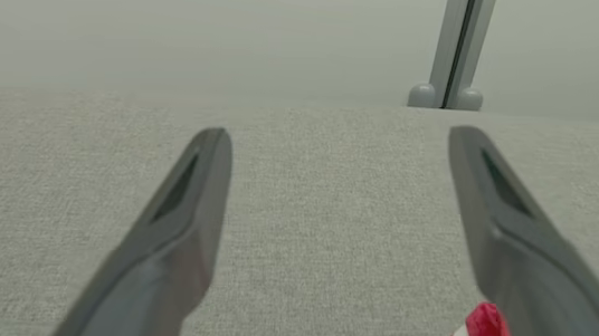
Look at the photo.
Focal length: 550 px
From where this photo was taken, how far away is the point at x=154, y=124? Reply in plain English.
From where the picture was taken, the point at x=154, y=124 is about 42.1cm away.
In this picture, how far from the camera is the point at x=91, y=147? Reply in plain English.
From where the picture was taken, the point at x=91, y=147 is about 38.7cm away.
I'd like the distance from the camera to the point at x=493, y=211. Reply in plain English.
The distance from the camera to the point at x=493, y=211 is 8.0cm.
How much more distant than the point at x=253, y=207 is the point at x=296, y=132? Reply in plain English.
Compared with the point at x=253, y=207, the point at x=296, y=132 is farther from the lens by 8.7cm.
